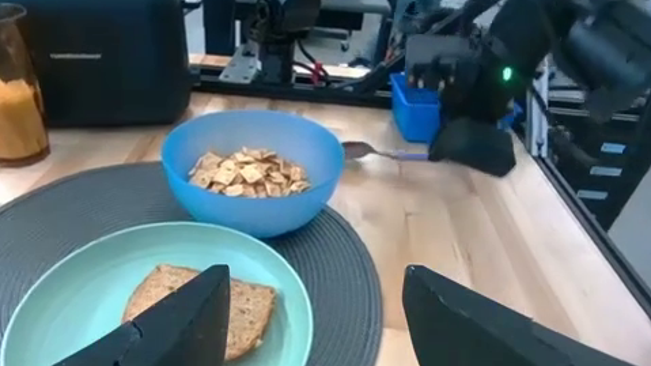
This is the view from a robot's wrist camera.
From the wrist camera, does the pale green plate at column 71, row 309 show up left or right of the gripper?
left
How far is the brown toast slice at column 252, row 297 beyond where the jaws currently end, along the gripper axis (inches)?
around 7.3 inches
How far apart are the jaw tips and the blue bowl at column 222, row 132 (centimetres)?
around 40.6 centimetres
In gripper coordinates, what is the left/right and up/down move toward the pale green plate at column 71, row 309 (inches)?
6.3 inches left, 4.8 inches down
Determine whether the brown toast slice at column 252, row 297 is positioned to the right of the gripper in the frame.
nope
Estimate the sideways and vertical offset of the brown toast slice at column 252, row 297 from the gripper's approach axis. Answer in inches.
1.2 inches left, 4.6 inches down
